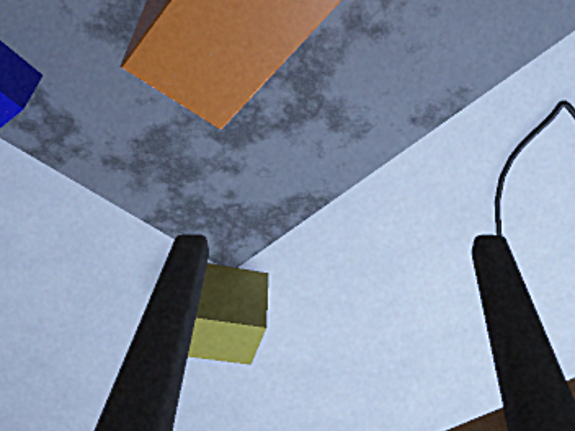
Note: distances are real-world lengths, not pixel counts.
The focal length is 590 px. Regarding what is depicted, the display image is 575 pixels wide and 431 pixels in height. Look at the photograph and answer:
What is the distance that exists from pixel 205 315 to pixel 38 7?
207 mm

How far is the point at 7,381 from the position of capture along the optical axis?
21.25 inches

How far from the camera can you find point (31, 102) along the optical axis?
0.332 metres

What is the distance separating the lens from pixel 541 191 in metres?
0.376

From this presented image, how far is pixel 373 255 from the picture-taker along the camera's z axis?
0.421 metres

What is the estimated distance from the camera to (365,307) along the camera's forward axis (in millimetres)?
465

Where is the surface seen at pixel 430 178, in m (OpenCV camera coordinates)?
(0.091, -0.023, 0.369)

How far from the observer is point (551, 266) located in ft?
1.410

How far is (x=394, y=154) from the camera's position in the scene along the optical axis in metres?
0.355

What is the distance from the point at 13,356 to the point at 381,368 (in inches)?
12.32

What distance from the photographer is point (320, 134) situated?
34.6cm

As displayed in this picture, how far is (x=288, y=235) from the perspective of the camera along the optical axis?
0.407 meters

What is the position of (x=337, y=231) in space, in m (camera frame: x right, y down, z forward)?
(0.035, 0.011, 0.403)

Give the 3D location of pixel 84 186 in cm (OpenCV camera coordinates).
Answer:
(-12.5, -1.8, 37.6)
